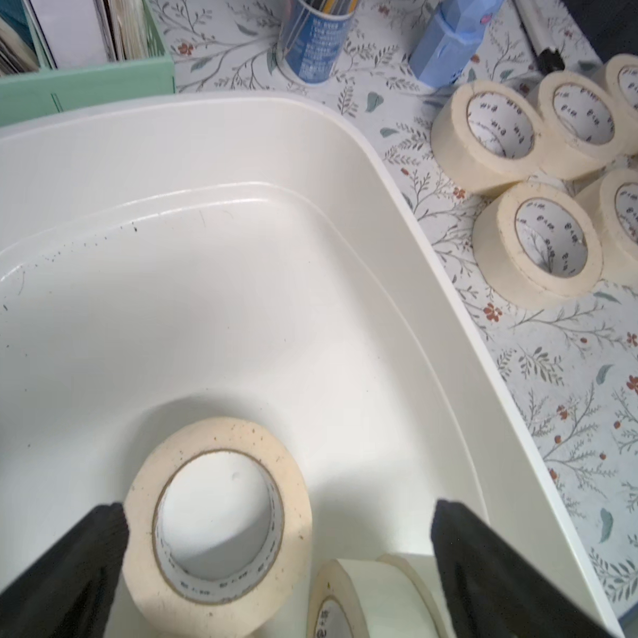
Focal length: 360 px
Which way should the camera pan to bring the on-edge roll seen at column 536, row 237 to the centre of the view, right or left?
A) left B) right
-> B)
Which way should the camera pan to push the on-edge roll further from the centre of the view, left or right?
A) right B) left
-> B)
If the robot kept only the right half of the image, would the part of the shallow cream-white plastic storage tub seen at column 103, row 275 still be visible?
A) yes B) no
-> B)
